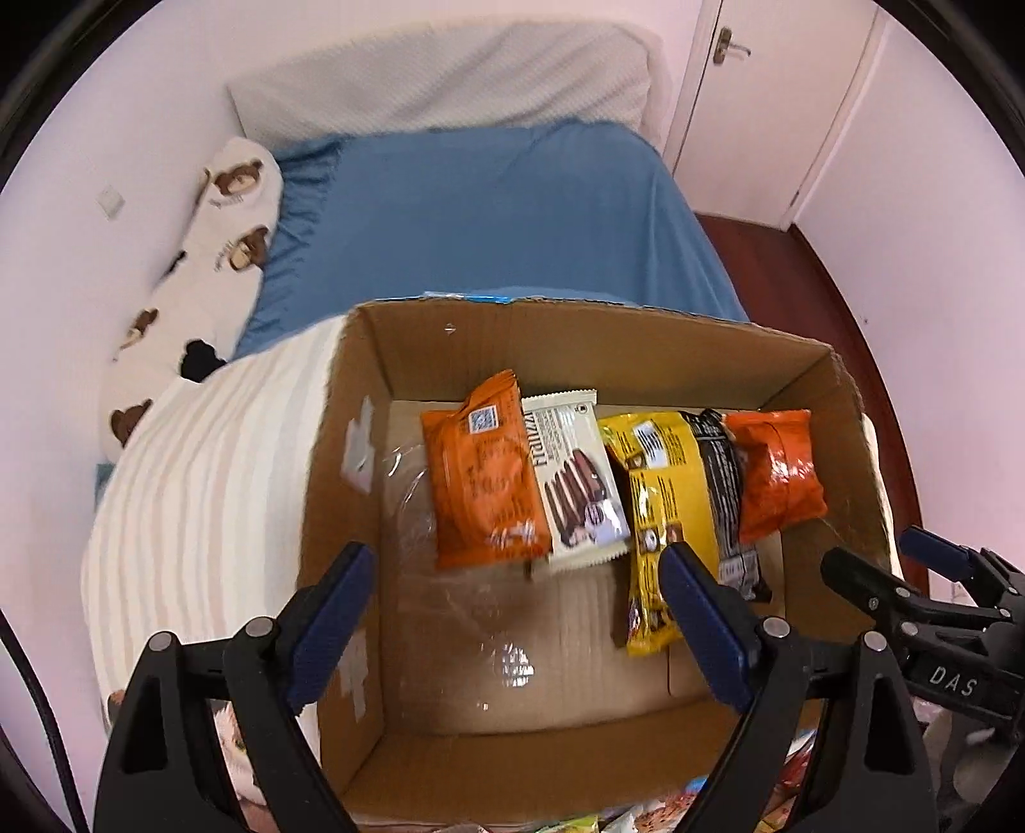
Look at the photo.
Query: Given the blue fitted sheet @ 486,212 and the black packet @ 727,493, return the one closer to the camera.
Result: the black packet
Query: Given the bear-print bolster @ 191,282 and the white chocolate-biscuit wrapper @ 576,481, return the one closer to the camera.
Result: the white chocolate-biscuit wrapper
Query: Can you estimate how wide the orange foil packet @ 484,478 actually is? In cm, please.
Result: 6.1cm
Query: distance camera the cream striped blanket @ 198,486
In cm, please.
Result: 23.6cm
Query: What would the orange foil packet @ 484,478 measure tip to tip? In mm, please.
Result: 101mm
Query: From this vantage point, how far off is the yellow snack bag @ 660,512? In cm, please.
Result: 22.7cm
